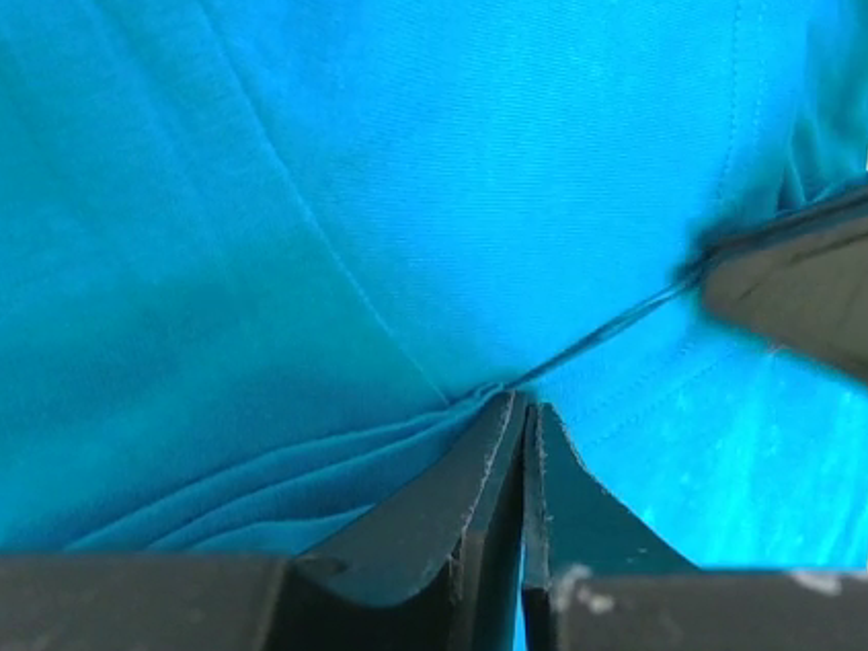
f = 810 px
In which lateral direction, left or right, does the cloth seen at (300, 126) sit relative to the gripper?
Confirmed: left.
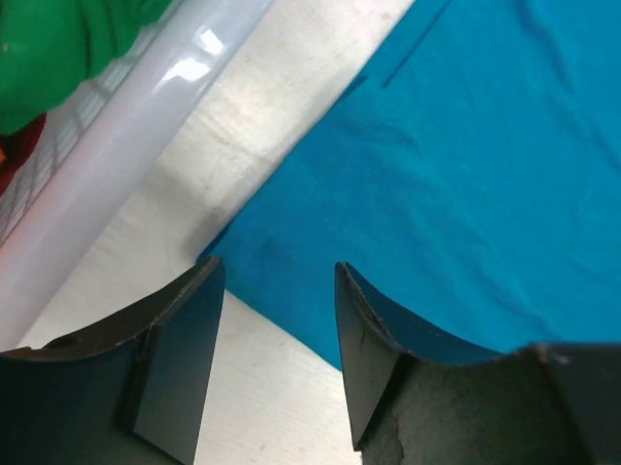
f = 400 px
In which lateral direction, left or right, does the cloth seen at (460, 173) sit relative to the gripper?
Confirmed: right.
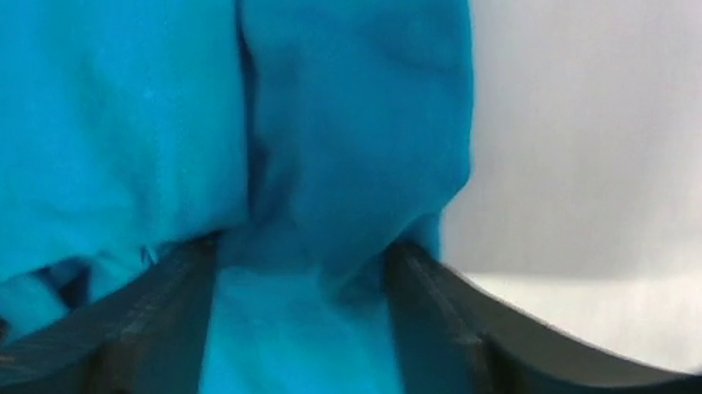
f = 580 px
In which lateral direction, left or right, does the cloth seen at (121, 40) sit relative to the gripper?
Confirmed: left.
